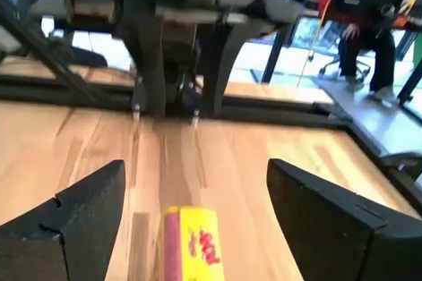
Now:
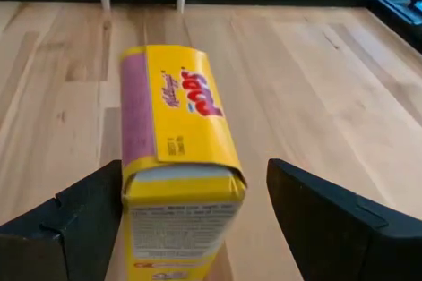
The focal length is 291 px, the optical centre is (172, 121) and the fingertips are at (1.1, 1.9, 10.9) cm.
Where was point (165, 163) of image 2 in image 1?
out of view
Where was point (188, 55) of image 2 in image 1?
[205, 215]
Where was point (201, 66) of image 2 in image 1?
[212, 224]
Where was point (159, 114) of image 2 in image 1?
[185, 261]
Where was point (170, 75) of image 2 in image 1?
[193, 232]
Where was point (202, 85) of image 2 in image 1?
[210, 241]
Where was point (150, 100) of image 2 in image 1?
[180, 250]
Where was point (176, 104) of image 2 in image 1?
[195, 254]
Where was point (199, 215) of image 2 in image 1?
out of view
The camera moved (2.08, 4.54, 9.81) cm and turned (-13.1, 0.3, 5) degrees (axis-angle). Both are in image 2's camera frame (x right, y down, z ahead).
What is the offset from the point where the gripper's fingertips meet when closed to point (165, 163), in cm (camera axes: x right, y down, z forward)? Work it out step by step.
In image 1: out of view, so can't triangulate
Depth ≈ 8.5 cm
Right of the camera = (x − centre x) × depth / focal length = (165 − 172) × 8.5 / 291 = -0.2 cm
Down from the camera = (y − centre y) × depth / focal length = (163 − 121) × 8.5 / 291 = 1.2 cm
From the fingertips = (right, down, depth) − fingertips = (-0.2, 1.2, 8.5) − (1.1, 1.9, 10.9) = (-1.3, -0.7, -2.4) cm
If I closed now, would that point be between the fingertips? maybe
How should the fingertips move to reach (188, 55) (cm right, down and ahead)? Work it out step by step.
In image 1: (205, 215)
Lens distortion: small
Corrected for the turn = (205, 215) rotated by (13.1, -0.3, -5) degrees = (207, 143)
Parallax in y = 143 − 55 = 88 px
Pixels from centre = 143 − 121 = 22 px
Depth = (focal length × move down − pixels from centre × move ahead) / parallax = (291 × 4.54 − 22 × 9.81) / 88 = (1321.14 − 215.82) / 88 = 1105.32 / 88 = 12.6 cm
Right of the camera = (x − centre x) × depth / focal length = (188 − 172) × 12.6 / 291 = 0.7 cm
Down from the camera = (y − centre y) × depth / focal length = (55 − 121) × 12.6 / 291 = -2.9 cm
From the fingertips = (right, down, depth) − fingertips = (0.7, -2.9, 12.6) − (1.1, 1.9, 10.9) = (-0.4, -4.8, 1.7) cm
If I closed now, would that point be between the fingertips? no
